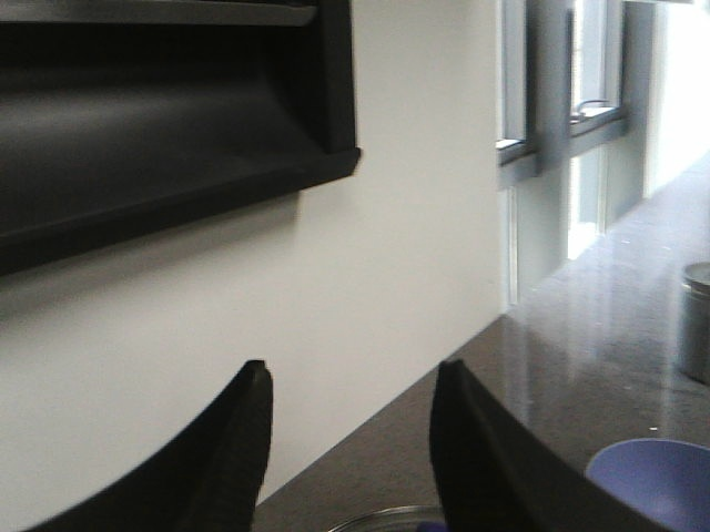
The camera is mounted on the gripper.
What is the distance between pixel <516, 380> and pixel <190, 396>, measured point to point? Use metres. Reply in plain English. Approximately 0.411 meters.
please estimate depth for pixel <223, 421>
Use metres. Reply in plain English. About 0.086 meters.
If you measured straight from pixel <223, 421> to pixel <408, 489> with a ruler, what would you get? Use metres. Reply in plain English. Around 0.485 meters.
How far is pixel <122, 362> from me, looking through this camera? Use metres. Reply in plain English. I'd estimate 0.387 meters.
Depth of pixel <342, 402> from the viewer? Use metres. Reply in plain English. Close to 0.585 meters.
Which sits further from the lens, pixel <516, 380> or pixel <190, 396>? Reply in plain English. Probably pixel <516, 380>.
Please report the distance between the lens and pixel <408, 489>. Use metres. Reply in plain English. Close to 0.520 meters.
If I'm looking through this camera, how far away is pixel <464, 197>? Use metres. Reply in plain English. The depth is 0.709 meters.
